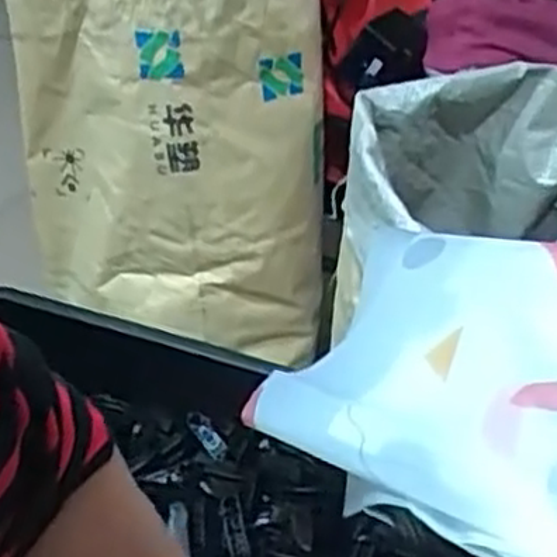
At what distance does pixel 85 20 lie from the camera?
833 millimetres

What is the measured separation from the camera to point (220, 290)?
92.8 centimetres

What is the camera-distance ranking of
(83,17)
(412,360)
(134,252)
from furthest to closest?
(134,252)
(83,17)
(412,360)

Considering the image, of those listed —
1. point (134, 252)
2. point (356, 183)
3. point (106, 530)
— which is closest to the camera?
point (106, 530)

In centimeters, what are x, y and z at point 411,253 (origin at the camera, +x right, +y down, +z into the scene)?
(7.9, -1.5, 55.0)

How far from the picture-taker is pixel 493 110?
0.792 meters

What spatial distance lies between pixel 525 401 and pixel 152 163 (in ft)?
1.727

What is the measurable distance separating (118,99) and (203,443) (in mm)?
330

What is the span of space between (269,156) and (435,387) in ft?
1.484

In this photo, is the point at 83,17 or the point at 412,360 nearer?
the point at 412,360

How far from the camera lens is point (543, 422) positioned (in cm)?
40.6

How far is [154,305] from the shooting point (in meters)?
0.939

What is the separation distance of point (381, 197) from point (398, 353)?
220mm

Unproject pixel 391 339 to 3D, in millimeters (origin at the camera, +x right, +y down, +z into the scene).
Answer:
(60, 32, 495)

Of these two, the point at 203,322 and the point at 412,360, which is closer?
the point at 412,360

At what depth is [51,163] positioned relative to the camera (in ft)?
3.058

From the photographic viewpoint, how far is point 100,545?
1.054 feet

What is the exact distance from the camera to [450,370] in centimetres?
46.7

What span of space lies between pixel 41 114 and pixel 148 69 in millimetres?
145

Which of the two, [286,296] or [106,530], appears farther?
[286,296]

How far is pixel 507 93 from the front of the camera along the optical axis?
78.8 cm

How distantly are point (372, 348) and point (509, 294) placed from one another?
0.077 metres

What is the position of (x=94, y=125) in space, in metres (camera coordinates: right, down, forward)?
(-0.169, -0.141, 0.867)
